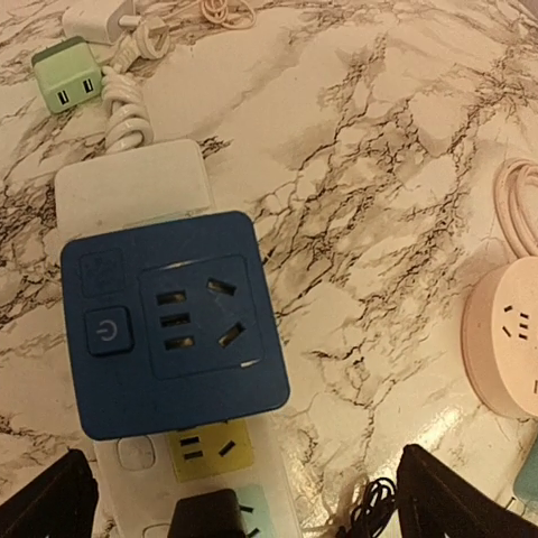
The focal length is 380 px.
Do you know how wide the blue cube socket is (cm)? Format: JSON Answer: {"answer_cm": 5.8}
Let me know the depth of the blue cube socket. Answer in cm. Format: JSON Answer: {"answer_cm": 10.0}
